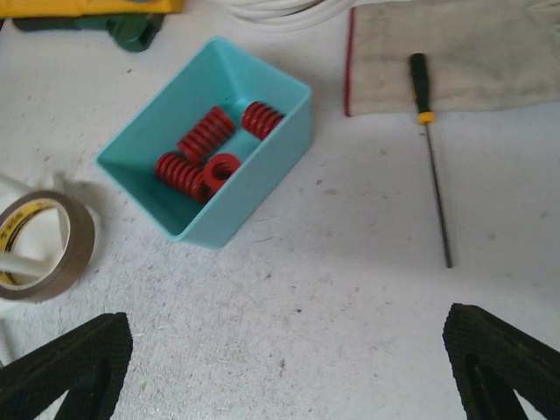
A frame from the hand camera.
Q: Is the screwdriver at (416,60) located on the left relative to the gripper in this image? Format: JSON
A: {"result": false}
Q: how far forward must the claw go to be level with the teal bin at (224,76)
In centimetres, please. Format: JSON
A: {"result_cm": 25.8}
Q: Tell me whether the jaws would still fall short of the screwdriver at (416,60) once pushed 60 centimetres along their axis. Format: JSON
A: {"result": false}
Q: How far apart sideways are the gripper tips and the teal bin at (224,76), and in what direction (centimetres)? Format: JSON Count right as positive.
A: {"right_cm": -5.4}
